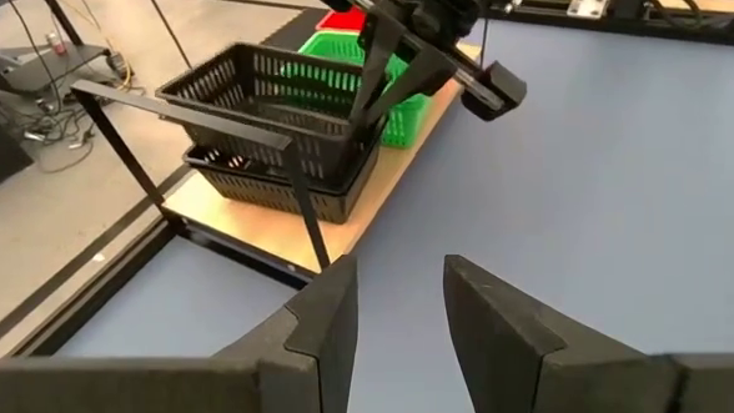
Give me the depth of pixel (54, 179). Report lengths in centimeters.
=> 208.5 cm
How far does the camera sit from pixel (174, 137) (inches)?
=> 88.2 in
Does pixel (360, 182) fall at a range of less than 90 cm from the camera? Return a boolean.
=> true
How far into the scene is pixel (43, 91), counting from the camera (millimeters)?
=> 2624 mm
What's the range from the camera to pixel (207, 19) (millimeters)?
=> 3377 mm
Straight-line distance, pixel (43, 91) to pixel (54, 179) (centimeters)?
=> 95.7 cm
